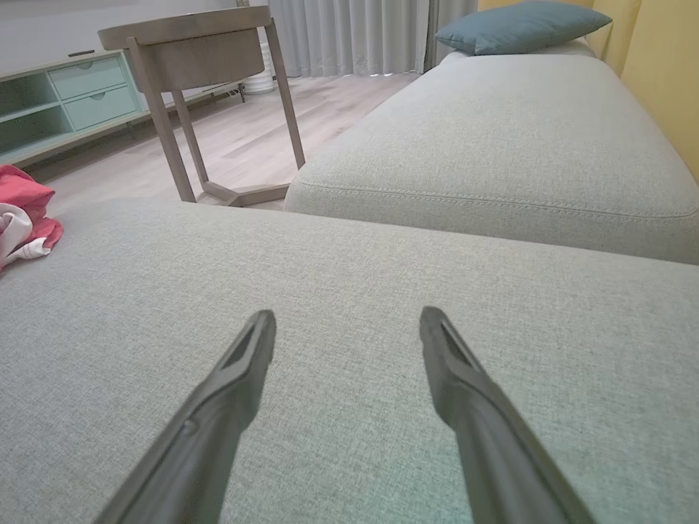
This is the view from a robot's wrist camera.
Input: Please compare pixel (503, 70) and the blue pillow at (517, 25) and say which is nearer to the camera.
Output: Pixel (503, 70)
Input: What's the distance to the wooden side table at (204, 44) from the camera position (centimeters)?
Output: Roughly 89.4 centimeters
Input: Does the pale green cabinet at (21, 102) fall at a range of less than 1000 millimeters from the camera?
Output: No
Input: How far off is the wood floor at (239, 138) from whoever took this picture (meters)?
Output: Roughly 2.096 meters
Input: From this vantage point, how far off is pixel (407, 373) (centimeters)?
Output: Roughly 17.5 centimeters
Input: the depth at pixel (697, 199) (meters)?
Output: Roughly 0.405 meters
